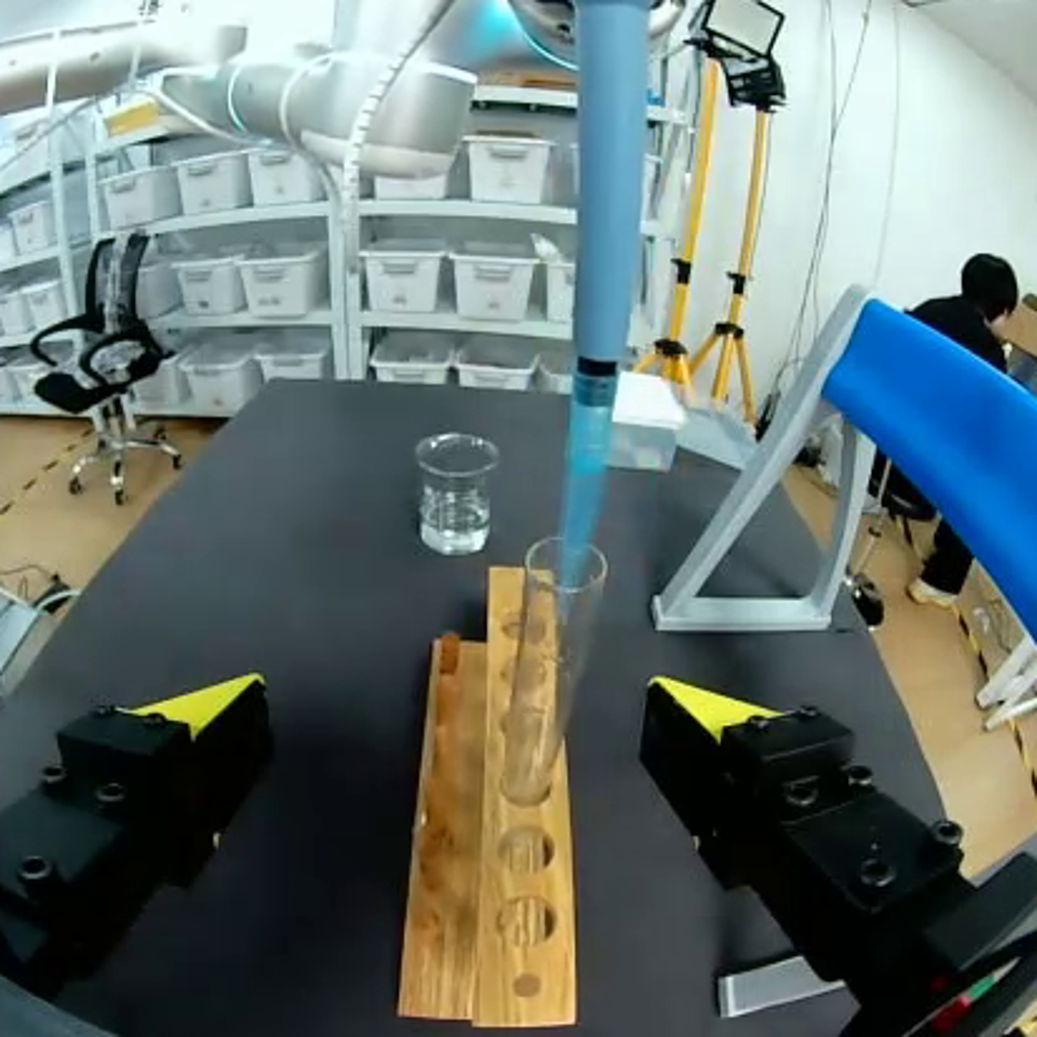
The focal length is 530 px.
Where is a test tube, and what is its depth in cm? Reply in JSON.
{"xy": [576, 591], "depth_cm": 12.2}
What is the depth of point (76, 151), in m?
1.540
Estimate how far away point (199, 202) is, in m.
1.617
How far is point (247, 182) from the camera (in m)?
1.637
